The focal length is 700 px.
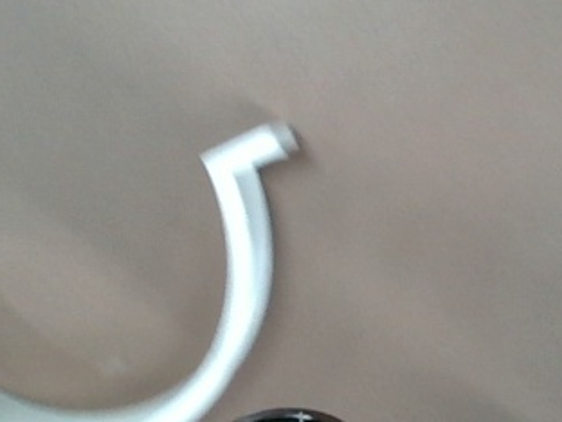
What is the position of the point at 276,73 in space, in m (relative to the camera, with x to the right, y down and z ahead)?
(-0.001, -0.048, 0.248)

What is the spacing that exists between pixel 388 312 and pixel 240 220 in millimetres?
67

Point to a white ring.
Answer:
(108, 421)

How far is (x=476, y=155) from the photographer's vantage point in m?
0.239

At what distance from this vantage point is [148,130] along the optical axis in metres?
0.261

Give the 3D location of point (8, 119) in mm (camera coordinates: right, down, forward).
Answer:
(-102, -34, 271)

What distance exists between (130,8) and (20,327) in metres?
0.134

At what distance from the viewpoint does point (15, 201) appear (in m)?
0.277

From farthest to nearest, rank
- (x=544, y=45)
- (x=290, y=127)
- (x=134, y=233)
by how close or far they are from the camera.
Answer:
(x=134, y=233) → (x=290, y=127) → (x=544, y=45)

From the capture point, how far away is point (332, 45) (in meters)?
0.242

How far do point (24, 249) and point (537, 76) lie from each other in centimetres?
20.2

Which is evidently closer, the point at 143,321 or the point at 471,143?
the point at 471,143

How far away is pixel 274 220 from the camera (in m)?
0.258

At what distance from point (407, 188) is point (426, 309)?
0.045 meters

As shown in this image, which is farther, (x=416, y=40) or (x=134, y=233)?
(x=134, y=233)

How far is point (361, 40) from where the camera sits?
0.240m

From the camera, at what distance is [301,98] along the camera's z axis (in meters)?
0.247

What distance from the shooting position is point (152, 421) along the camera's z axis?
264 millimetres
